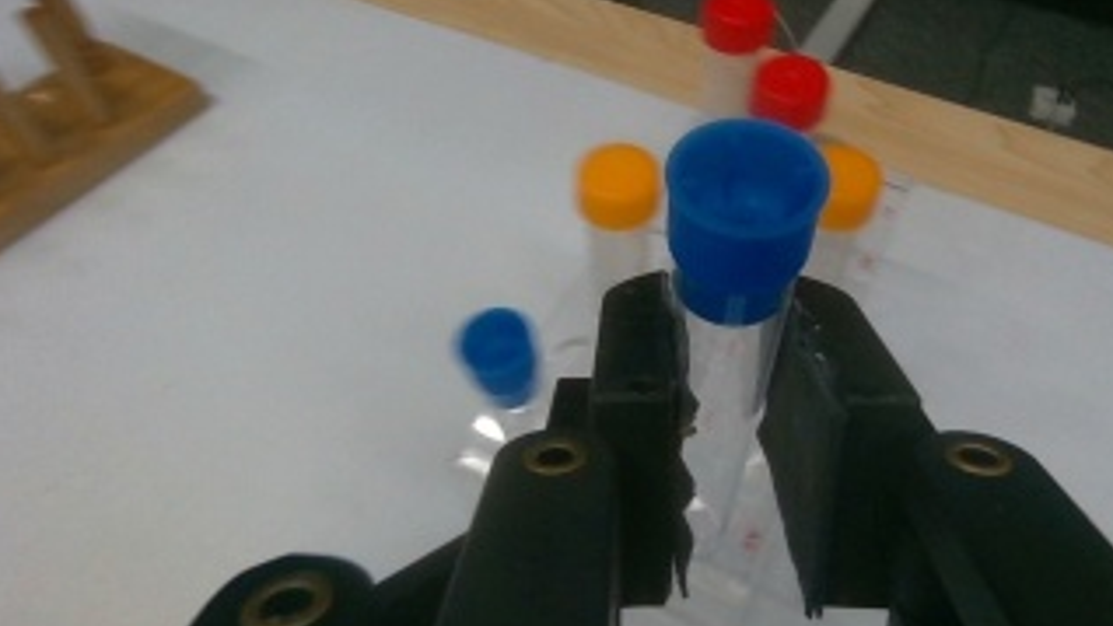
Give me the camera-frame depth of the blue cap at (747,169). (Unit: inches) 3.0in.
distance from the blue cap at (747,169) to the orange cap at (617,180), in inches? 4.2in.
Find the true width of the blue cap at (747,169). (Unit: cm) 1.4cm.
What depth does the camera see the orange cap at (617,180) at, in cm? 18.0cm.
